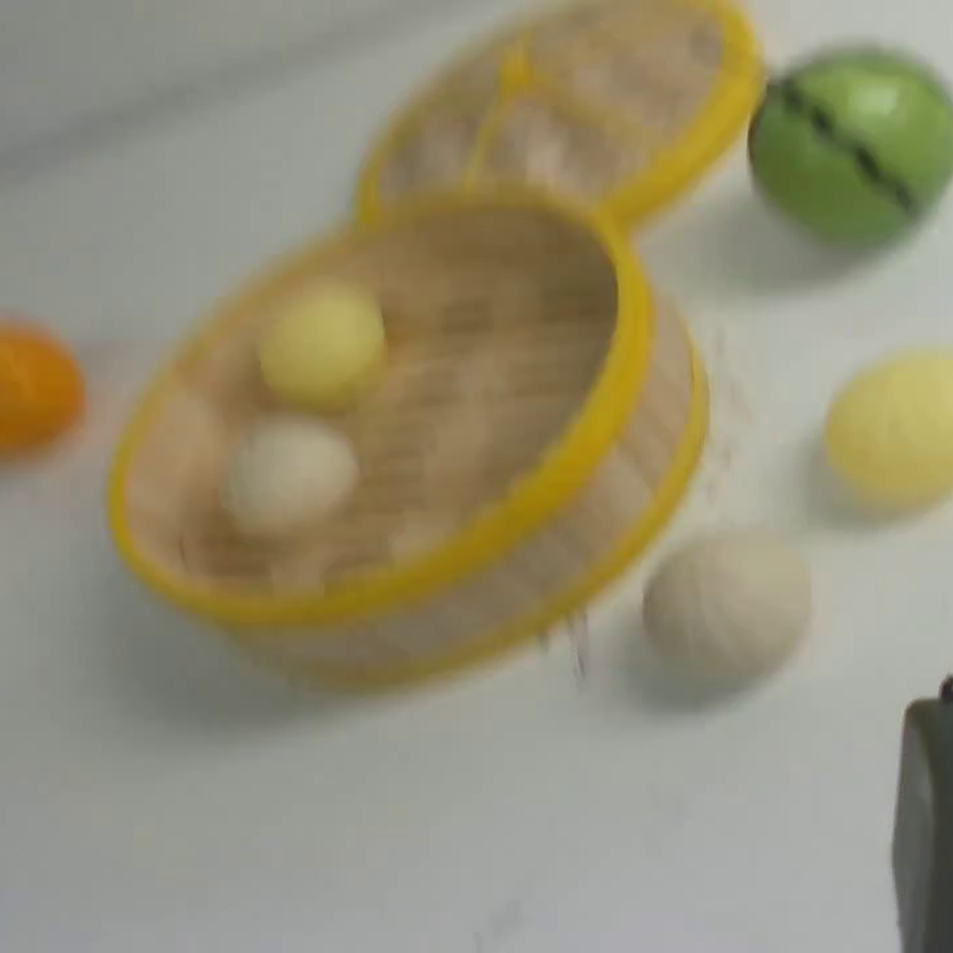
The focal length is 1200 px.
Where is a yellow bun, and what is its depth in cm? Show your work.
Pixel: (322, 342)
Edge pixels: (280, 397), (373, 295)
Size in pixels = √((373 − 280)² + (397 − 295)²) = 138 px
Physical size ≈ 6.0 cm
Distance = focal length × physical size / size in pixels = 1200 × 6.0 / 138 = 52.2 cm
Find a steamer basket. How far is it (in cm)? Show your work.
Pixel: (528, 428)
Edge pixels: (133, 570), (684, 325)
Size in pixels = √((684 − 133)² + (570 − 325)²) = 603 px
Physical size ≈ 21.6 cm
Distance = focal length × physical size / size in pixels = 1200 × 21.6 / 603 = 43.0 cm
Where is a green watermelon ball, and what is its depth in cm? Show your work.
Pixel: (858, 117)
Edge pixels: (770, 83), (938, 197)
Size in pixels = √((938 − 770)² + (197 − 83)²) = 203 px
Physical size ≈ 6.9 cm
Distance = focal length × physical size / size in pixels = 1200 × 6.9 / 203 = 40.8 cm
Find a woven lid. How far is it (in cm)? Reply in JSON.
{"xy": [593, 107], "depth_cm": 54.5}
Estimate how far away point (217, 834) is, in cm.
42.9
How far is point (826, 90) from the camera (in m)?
0.40
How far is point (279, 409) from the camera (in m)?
0.51
